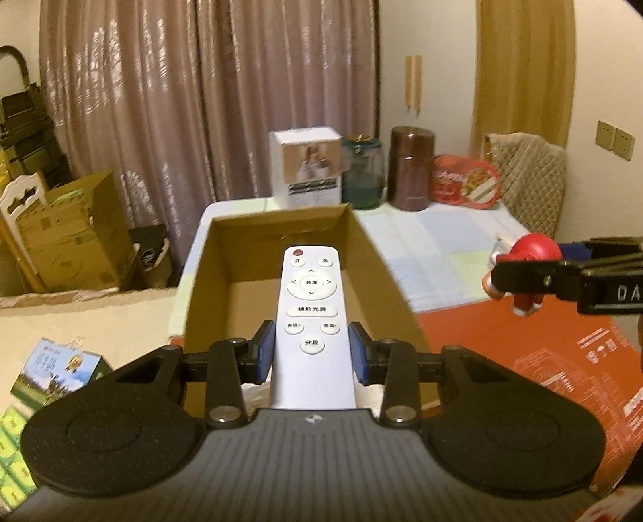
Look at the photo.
The spot at 109,158 lies at roughly 1321 mm from the camera.
The spot at 379,73 lies at roughly 1300 mm from the camera.
The spot at 355,18 lies at roughly 1162 mm from the camera.
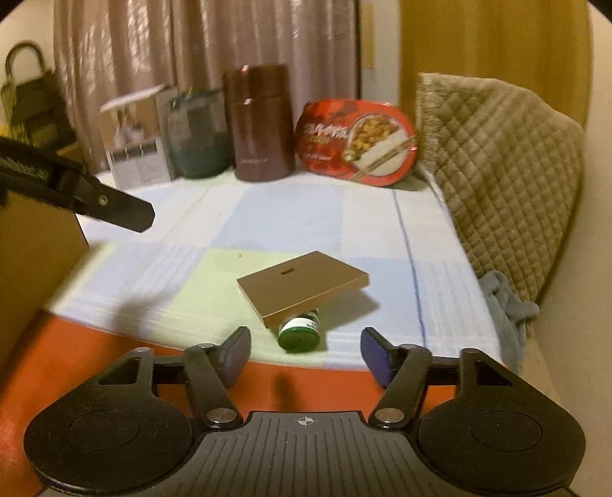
The spot at 209,220 lies at roughly 364 mm from the camera.
The spot at 341,162 lies at roughly 429 mm from the camera.
The spot at 465,234 lies at roughly 513 mm from the camera.
